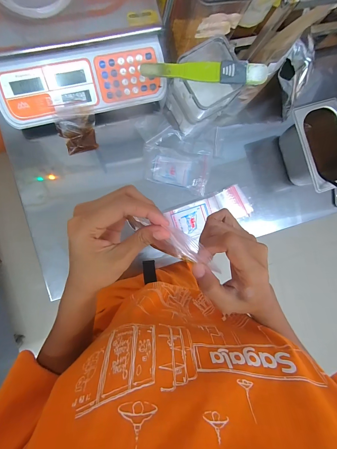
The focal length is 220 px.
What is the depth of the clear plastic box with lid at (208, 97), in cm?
45.6
